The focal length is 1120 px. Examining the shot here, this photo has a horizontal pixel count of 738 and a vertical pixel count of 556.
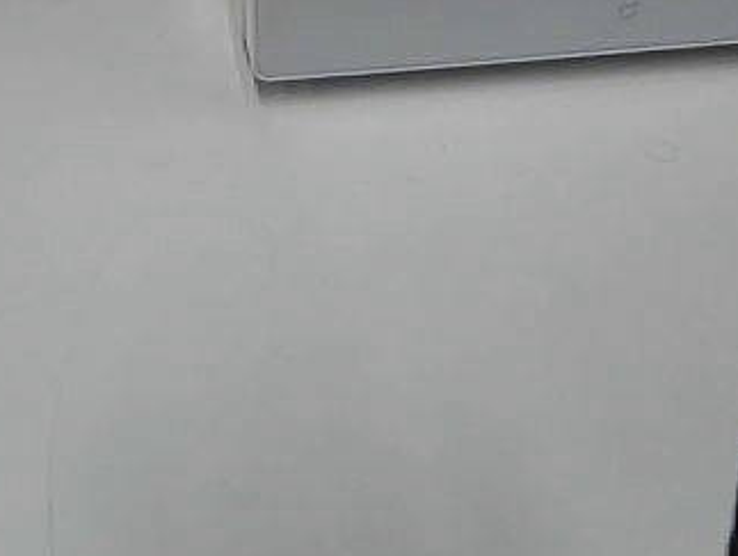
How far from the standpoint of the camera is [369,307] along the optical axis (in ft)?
1.502

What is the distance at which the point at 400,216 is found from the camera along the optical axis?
0.491m

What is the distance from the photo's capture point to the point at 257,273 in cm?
46.7

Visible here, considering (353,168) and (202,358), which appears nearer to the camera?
(202,358)

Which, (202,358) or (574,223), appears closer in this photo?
(202,358)

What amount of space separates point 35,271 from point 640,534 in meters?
0.258

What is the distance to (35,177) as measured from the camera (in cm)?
49.9

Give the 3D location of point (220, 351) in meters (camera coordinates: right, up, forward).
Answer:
(-0.058, -0.029, 0.440)

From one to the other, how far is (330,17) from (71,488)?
0.770 feet

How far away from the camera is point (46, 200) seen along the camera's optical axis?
1.606ft

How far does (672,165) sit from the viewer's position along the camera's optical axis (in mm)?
518

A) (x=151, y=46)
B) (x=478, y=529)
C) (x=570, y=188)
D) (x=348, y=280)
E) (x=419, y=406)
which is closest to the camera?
(x=478, y=529)

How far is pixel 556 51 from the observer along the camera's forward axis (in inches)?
21.35

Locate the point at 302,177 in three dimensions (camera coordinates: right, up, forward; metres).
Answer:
(-0.030, 0.045, 0.505)

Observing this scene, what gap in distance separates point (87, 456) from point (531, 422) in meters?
0.165

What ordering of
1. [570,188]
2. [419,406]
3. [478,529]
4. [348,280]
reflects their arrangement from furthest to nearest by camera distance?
[570,188] → [348,280] → [419,406] → [478,529]

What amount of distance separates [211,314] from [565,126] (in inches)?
7.62

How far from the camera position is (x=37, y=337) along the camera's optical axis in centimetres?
44.0

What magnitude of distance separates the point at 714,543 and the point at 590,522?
41mm

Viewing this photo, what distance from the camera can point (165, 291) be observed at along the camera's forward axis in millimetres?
459

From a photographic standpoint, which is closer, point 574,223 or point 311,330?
point 311,330

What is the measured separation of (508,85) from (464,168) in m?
0.062

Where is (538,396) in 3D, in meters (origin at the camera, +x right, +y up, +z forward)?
(0.064, -0.045, 0.432)
